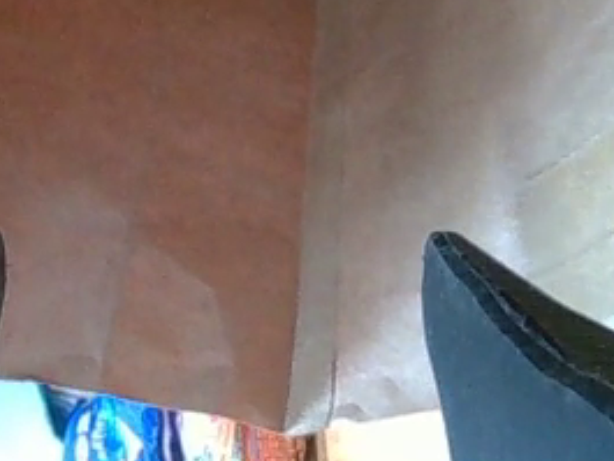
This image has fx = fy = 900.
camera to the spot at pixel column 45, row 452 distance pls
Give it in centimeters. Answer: Close to 83.3cm.
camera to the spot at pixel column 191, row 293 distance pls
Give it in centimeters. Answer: Close to 28.0cm.
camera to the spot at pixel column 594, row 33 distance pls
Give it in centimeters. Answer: Close to 21.1cm.
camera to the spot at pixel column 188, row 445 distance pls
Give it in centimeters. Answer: Close to 39.3cm.
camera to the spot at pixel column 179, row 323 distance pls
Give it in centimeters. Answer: Close to 27.5cm.
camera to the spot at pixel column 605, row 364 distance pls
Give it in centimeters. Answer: Close to 9.4cm.
